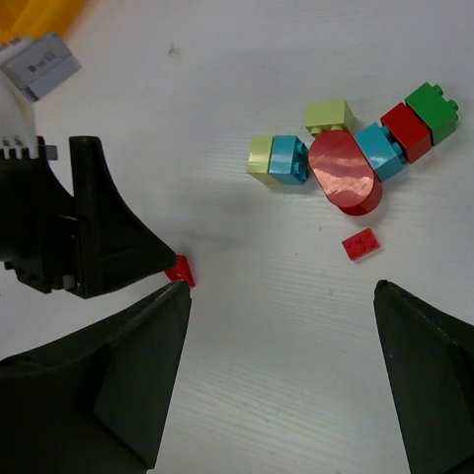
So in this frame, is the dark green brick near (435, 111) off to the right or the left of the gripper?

Right

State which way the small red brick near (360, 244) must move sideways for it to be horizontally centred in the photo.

Left

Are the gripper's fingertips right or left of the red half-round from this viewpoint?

Left

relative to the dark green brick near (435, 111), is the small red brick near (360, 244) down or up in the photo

Down

